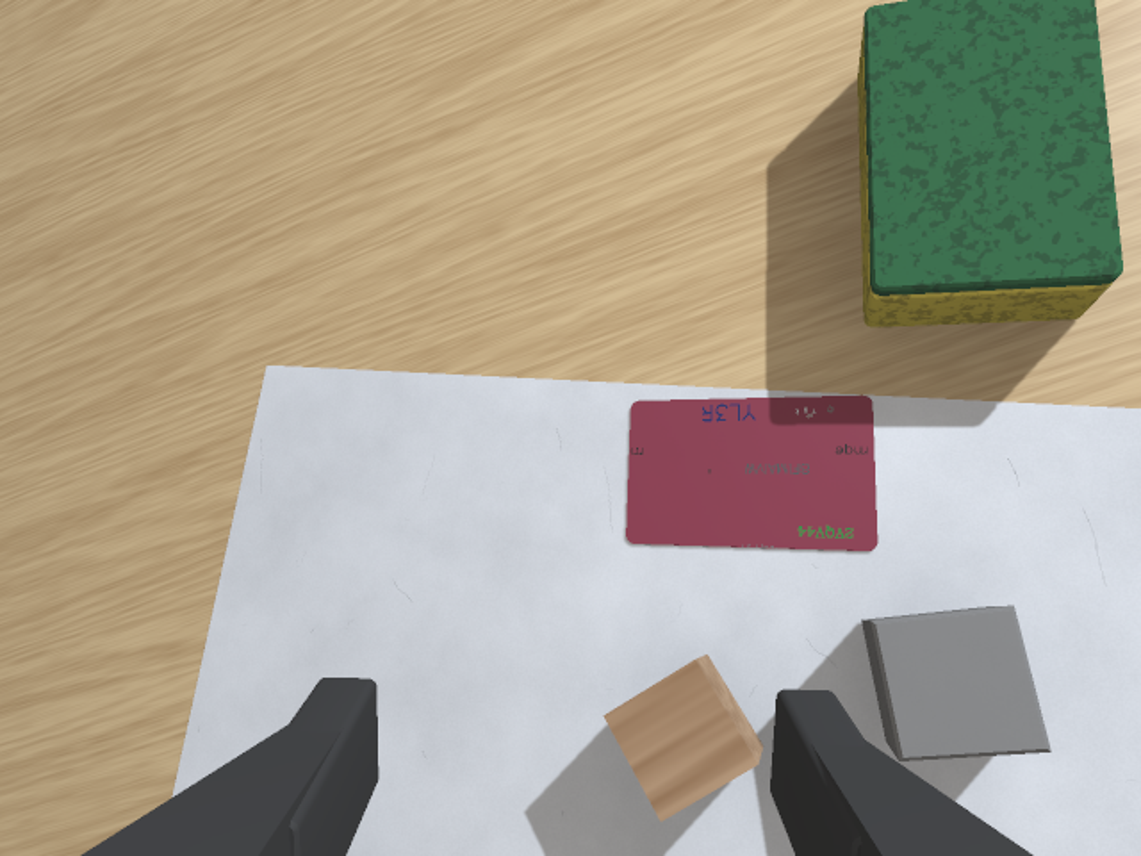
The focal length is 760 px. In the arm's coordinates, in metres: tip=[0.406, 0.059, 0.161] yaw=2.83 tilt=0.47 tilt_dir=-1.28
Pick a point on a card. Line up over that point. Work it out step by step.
Card: at (753, 473)
Spot straight below the gripper: (677, 680)
Offset right in the image ≈ 0.022 m
Offset up in the image ≈ 0.068 m
Image right, in the arm's axes = (cos(yaw), sin(yaw)) = (cos(2.83), sin(2.83)) = (-0.952, 0.307)
Image up, in the arm's axes = (-sin(yaw), cos(yaw)) = (-0.307, -0.952)
Move = offset right × image right + offset up × image up = 0.022 × (-0.952, 0.307) + 0.068 × (-0.307, -0.952) = (-0.042, -0.058) m
Goal = tip + move = (0.406, 0.059) + (-0.042, -0.058) = (0.364, 0.001) m
Distance to move = √((-0.042)² + (-0.058)²) = 0.072 m
Lined up before moving (within 0.02 m)? 0.072 ≥ 0.02, so no
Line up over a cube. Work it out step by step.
Cube: at (685, 737)
Spot straight below the gripper: (677, 680)
Offset right in the image ≈ 0.002 m
Offset up in the image ≈ -0.016 m
Image right, in the arm's axes = (cos(yaw), sin(yaw)) = (cos(2.83), sin(2.83)) = (-0.952, 0.307)
Image up, in the arm's axes = (-sin(yaw), cos(yaw)) = (-0.307, -0.952)
Move = offset right × image right + offset up × image up = 0.002 × (-0.952, 0.307) + (-0.016) × (-0.307, -0.952) = (0.003, 0.016) m
Goal = tip + move = (0.406, 0.059) + (0.003, 0.016) = (0.409, 0.075) m
Distance to move = √(0.003² + 0.016²) = 0.016 m
Lined up before moving (within 0.02 m)? 0.016 < 0.02, so yes
